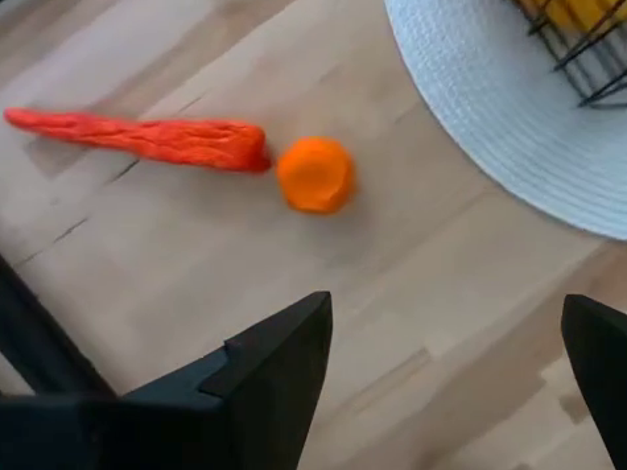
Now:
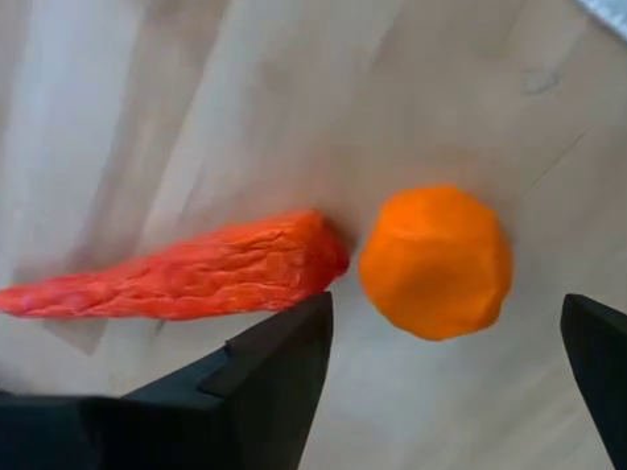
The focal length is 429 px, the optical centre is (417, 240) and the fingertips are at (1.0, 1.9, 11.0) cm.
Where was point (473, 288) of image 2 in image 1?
[330, 182]
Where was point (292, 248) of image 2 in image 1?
[249, 136]
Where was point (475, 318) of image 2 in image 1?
[326, 200]
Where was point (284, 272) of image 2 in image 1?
[238, 147]
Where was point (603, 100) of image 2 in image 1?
[417, 135]
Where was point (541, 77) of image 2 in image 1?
[393, 117]
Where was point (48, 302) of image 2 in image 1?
[58, 124]
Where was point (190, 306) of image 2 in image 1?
[165, 153]
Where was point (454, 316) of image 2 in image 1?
[317, 196]
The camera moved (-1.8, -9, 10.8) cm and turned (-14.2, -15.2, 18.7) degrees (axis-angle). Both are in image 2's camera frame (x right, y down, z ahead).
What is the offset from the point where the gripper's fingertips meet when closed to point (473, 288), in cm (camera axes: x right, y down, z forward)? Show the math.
Same point in image 1: (330, 182)
Lens distortion: small
Corrected for the turn = (330, 182) rotated by (14.2, 15.2, -18.7) degrees = (410, 86)
Disparity in y = 86 - 288 = -202 px
Pixels from centre = 86 - 240 = -154 px
Depth = (focal length * move down - pixels from centre * move ahead) / disparity = (429 * (-9) - (-154) * 10.8) / (-202) = (-3861 - (-1663.2)) / (-202) = -2197.8 / (-202) = 10.9 cm
Right of the camera = (x - centre x) * depth / focal length = (473 - 417) * 10.9 / 429 = 1.4 cm
Down from the camera = (y - centre y) * depth / focal length = (288 - 240) * 10.9 / 429 = 1.2 cm
Offset = (right, down, depth) - fingertips = (1.4, 1.2, 10.9) - (1.0, 1.9, 11.0) = (0.4, -0.7, -0.1) cm
Between the fingers? yes
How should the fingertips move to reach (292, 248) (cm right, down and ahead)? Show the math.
Same point in image 1: (249, 136)
Lens distortion: small
Corrected for the turn = (249, 136) rotated by (14.2, 15.2, -18.7) degrees = (320, 72)
Disparity in y = 72 - 248 = -176 px
Pixels from centre = 72 - 240 = -168 px
Depth = (focal length * move down - pixels from centre * move ahead) / disparity = (429 * (-9) - (-168) * 10.8) / (-176) = (-3861 - (-1814.4)) / (-176) = -2046.6 / (-176) = 11.6 cm
Right of the camera = (x - centre x) * depth / focal length = (292 - 417) * 11.6 / 429 = -3.4 cm
Down from the camera = (y - centre y) * depth / focal length = (248 - 240) * 11.6 / 429 = 0.2 cm
Offset = (right, down, depth) - fingertips = (-3.4, 0.2, 11.6) - (1.0, 1.9, 11.0) = (-4.4, -1.7, 0.6) cm
Between the fingers? maybe
